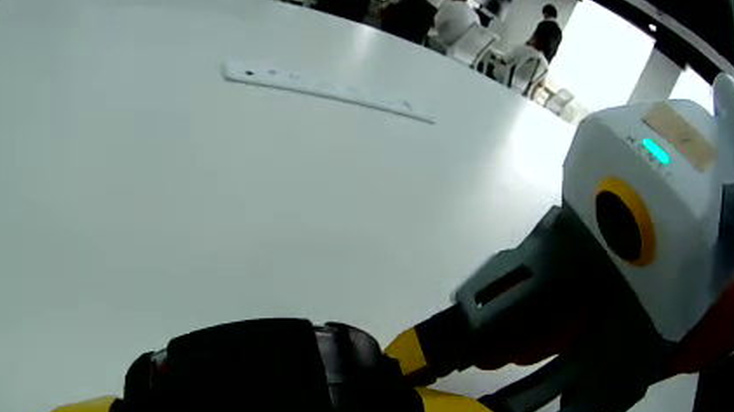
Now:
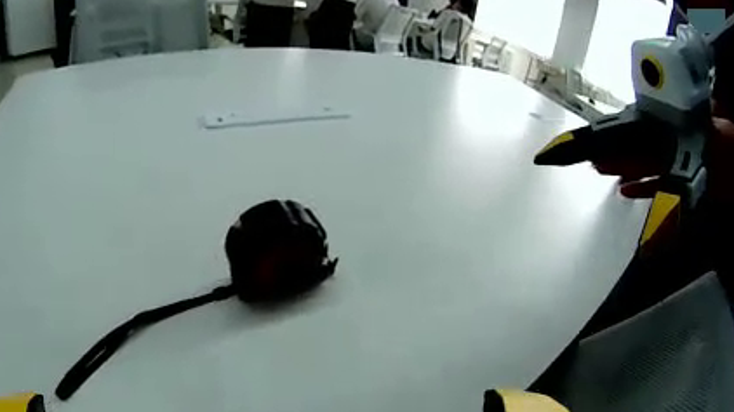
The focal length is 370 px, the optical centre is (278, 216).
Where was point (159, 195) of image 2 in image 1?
[83, 171]
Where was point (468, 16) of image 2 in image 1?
[546, 59]
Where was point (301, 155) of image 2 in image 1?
[357, 162]
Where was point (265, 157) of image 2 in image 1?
[297, 148]
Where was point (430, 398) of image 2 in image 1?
out of view
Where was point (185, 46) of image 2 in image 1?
out of view
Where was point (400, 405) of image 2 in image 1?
out of view
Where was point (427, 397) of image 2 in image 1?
out of view
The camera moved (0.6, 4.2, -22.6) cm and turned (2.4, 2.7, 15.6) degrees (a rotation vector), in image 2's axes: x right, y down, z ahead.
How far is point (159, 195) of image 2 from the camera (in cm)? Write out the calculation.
Same point in image 1: (83, 171)
Lens distortion: too large to triangulate
Estimated depth ≈ 43.8 cm
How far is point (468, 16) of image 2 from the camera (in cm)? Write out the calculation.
Same point in image 1: (546, 59)
Lens distortion: too large to triangulate
Estimated depth ≈ 310.7 cm
